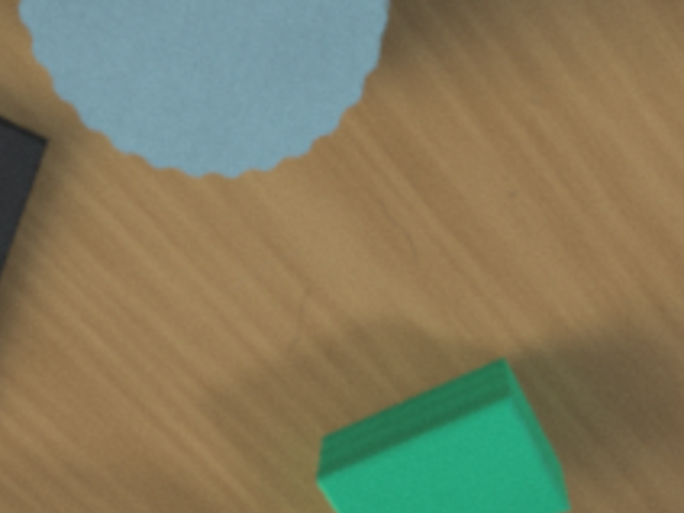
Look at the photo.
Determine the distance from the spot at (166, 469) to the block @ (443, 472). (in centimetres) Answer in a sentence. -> Measured point to point, the spot at (166, 469) and the block @ (443, 472) are 4.8 cm apart.
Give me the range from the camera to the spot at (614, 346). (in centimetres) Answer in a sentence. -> By my estimate, the spot at (614, 346) is 15.5 cm from the camera.
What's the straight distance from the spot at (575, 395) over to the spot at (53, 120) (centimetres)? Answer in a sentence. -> The 3D distance between the spot at (575, 395) and the spot at (53, 120) comes to 8.7 cm.
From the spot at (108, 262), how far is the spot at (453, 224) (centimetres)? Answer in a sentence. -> The 3D distance between the spot at (108, 262) and the spot at (453, 224) comes to 5.1 cm.
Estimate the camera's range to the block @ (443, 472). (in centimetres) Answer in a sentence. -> The block @ (443, 472) sits 14.8 cm from the camera.
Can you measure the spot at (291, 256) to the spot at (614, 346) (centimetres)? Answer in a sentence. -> As the crow flies, the spot at (291, 256) to the spot at (614, 346) is 5.1 cm.
